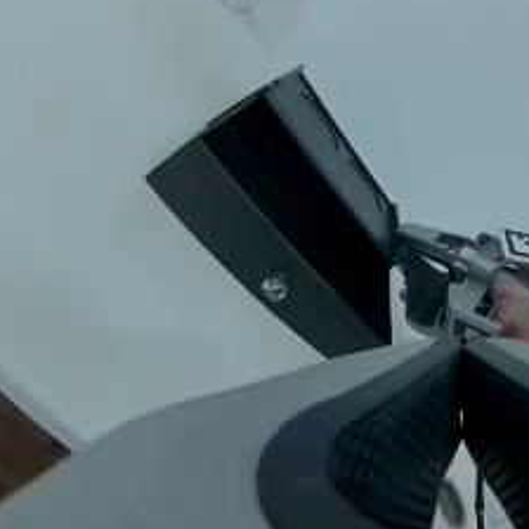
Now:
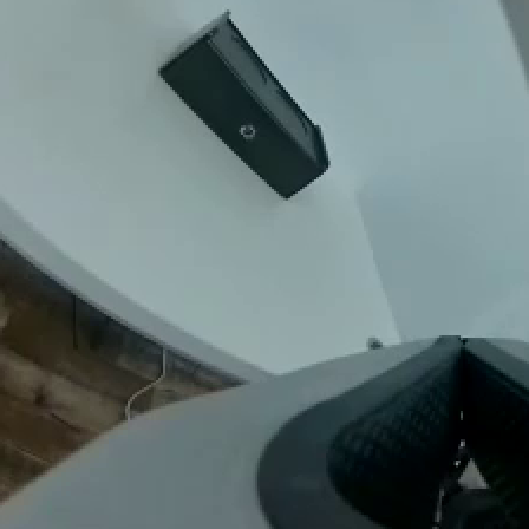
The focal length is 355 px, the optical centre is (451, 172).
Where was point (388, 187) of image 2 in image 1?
hidden
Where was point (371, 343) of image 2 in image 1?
hidden
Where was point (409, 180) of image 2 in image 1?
hidden
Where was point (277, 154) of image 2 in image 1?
[340, 235]
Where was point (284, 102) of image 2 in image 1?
[355, 173]
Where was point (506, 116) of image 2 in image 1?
out of view
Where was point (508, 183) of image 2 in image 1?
out of view
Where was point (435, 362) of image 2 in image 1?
on the gripper
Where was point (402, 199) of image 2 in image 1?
hidden
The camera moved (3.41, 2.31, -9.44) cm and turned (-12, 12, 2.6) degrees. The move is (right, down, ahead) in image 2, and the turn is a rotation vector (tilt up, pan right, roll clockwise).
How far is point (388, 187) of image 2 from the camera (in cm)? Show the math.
Match in image 1: hidden, so can't triangulate
Estimated depth ≈ 90.1 cm
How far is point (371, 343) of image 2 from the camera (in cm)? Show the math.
Match in image 1: hidden, so can't triangulate
Estimated depth ≈ 46.5 cm
